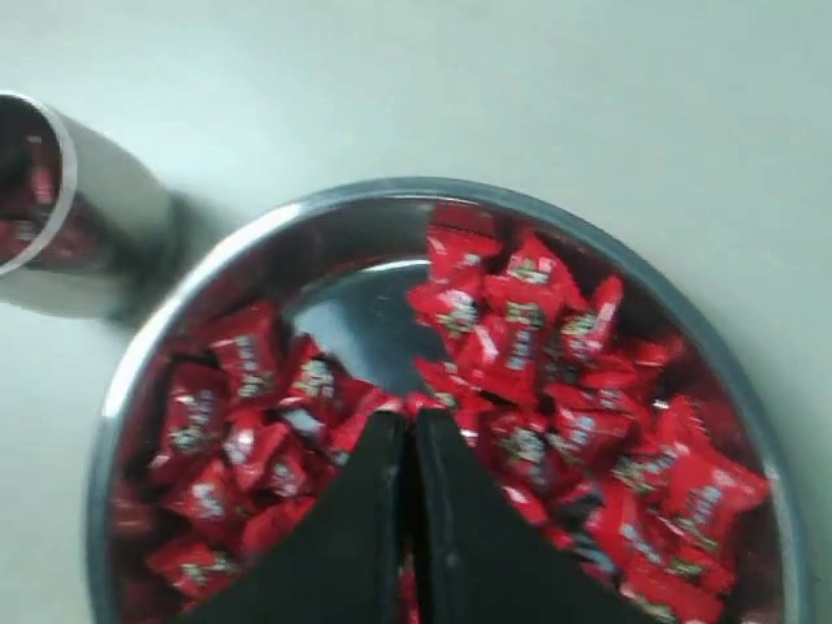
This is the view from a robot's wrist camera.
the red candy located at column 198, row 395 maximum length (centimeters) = 4.1
